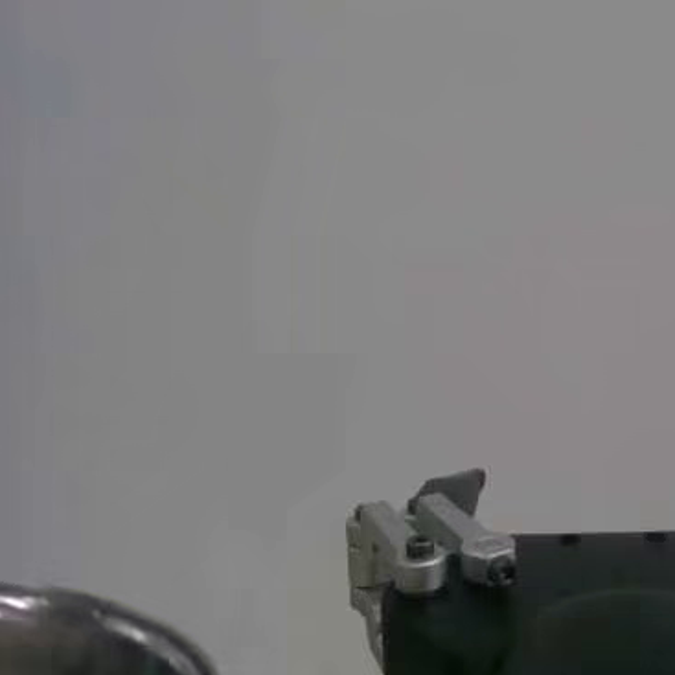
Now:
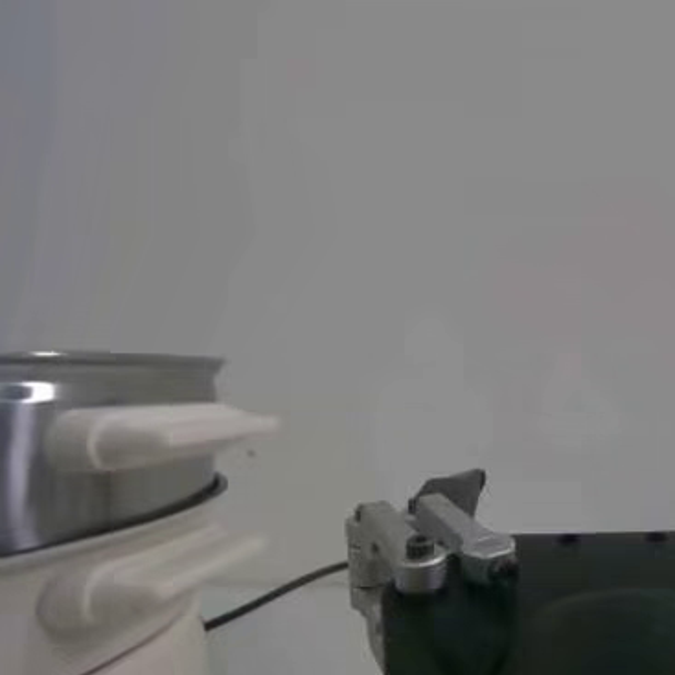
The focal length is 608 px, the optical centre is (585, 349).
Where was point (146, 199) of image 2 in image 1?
[290, 362]
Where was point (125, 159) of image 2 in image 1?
[283, 315]
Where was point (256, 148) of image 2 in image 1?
[412, 320]
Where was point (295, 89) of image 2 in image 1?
[468, 256]
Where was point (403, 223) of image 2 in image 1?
[562, 443]
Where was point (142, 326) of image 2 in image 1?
[253, 507]
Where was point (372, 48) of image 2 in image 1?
[566, 216]
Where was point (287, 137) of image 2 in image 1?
[448, 312]
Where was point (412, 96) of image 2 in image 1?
[604, 280]
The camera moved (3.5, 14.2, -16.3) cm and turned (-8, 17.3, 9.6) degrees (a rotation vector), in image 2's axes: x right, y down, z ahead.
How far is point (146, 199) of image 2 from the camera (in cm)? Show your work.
Match in image 1: (290, 362)
Lens distortion: too large to triangulate
Estimated depth ≈ 56.9 cm
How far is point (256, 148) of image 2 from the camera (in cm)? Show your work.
Match in image 1: (412, 320)
Lens distortion: small
Without the rotation = (412, 320) rotated by (8, -17.3, -9.6) degrees = (173, 274)
Shift in y = 274 - 148 = 126 px
Pixels from centre = 274 - 349 = -75 px
Depth = (focal length × move down - pixels from centre × move ahead) / shift = (608 × 14.2 - (-75) × (-16.3)) / 126 = (8633.6 - 1222.5) / 126 = 7411.1 / 126 = 58.8 cm
